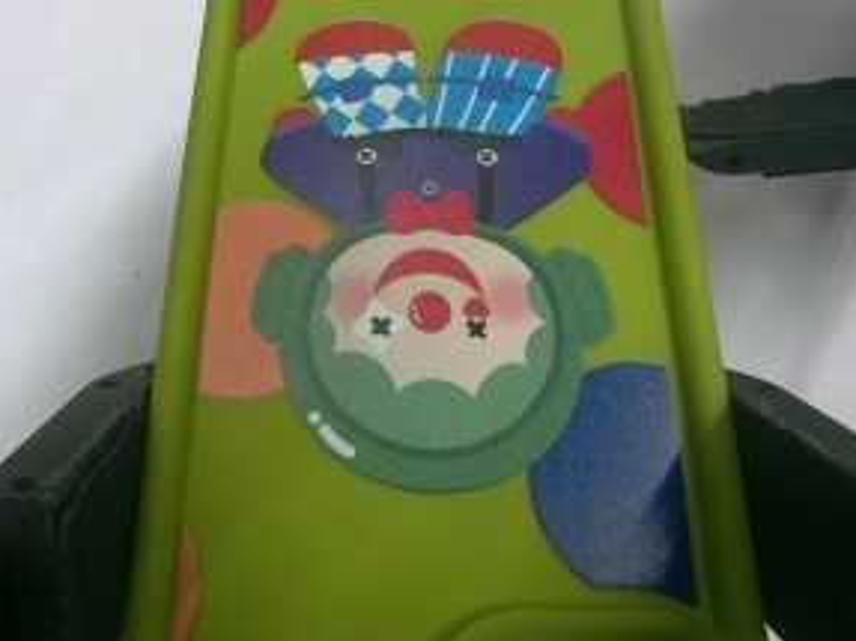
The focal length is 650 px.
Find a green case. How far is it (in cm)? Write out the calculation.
Pixel: (442, 535)
Edge pixels: (159, 357), (720, 357)
Apparent size = 720 − 159 = 561 px
Actual size ≈ 6.7 cm
Depth = focal length × actual size / apparent size = 650 × 6.7 / 561 = 7.8 cm
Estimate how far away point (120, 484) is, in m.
0.071
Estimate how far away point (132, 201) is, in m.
0.168
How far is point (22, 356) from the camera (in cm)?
15.5
